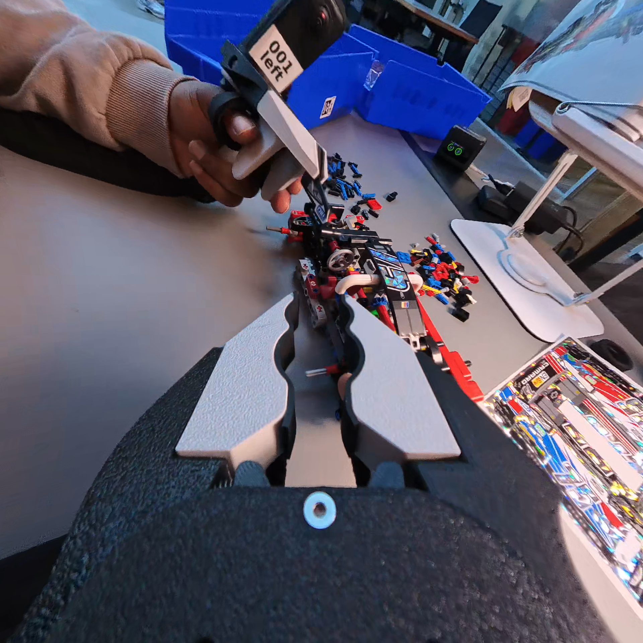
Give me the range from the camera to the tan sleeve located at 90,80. About 22 centimeters.
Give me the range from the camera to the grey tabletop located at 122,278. About 21 centimeters.
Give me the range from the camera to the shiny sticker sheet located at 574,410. About 27 centimeters.
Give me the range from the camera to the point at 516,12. About 371 centimeters.
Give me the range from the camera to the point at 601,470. About 24 centimeters.
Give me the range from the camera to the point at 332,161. About 42 centimeters.
